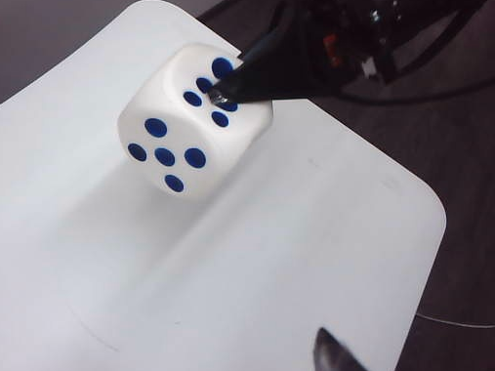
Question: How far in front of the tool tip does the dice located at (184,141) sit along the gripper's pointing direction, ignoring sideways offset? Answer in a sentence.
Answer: The dice located at (184,141) lies ahead of the gripper tips, along the gripper axis, by 17.9 centimetres.

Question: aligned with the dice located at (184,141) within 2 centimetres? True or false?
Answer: false

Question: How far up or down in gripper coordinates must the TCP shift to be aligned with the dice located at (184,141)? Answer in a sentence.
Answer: The up/down offset of the dice located at (184,141) from the tool axis, in the end effector's frame, is 3.8 centimetres down.

